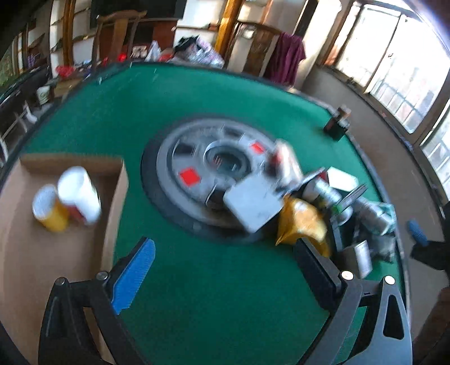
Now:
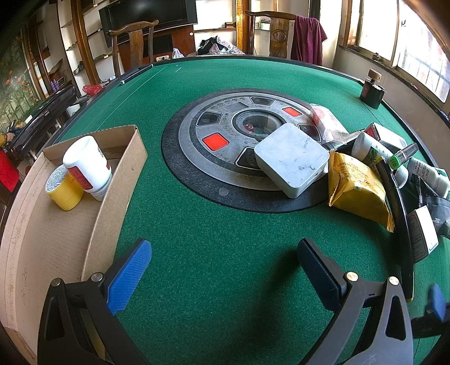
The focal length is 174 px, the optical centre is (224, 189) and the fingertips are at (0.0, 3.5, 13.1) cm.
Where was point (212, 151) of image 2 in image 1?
[186, 187]
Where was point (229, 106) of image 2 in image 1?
[202, 136]
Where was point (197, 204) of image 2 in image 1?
[175, 236]
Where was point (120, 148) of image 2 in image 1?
[105, 177]
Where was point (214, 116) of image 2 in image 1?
[189, 146]
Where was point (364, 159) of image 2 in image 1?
[313, 201]
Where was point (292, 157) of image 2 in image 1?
[253, 204]
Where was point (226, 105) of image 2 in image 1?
[200, 134]
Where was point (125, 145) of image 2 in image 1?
[112, 178]
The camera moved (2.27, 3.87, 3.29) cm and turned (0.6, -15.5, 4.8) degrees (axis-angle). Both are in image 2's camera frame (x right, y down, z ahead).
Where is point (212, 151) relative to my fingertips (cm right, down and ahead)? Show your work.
In image 1: (186, 187)
Lens distortion: small
Without the rotation = (186, 187) rotated by (-0.6, 15.5, -4.8) degrees = (234, 190)
Parallax in y = 190 − 151 = 39 px
Pixels from centre = 190 − 189 = 1 px
Depth = (focal length × move down − pixels from centre × move ahead) ÷ parallax = (174 × 3.87 − 1 × 3.29) ÷ 39 = (673.38 − 3.29) ÷ 39 = 670.09 ÷ 39 = 17.2 cm
Right of the camera = (x − centre x) × depth ÷ focal length = (212 − 224) × 17.2 ÷ 174 = -1.2 cm
Down from the camera = (y − centre y) × depth ÷ focal length = (151 − 189) × 17.2 ÷ 174 = -3.8 cm
From the fingertips = (right, down, depth) − fingertips = (-1.2, -3.8, 17.2) − (0.0, 3.5, 13.1) = (-1.2, -7.3, 4.1) cm
Between the fingers? no
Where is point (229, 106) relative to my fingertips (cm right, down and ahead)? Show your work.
In image 1: (202, 136)
Lens distortion: too large to triangulate
Depth ≈ 21.9 cm
Right of the camera ≈ 0.6 cm
Down from the camera ≈ -11.4 cm
From the fingertips = (right, down, depth) − fingertips = (0.6, -11.4, 21.9) − (0.0, 3.5, 13.1) = (0.6, -14.9, 8.8) cm
Between the fingers? no
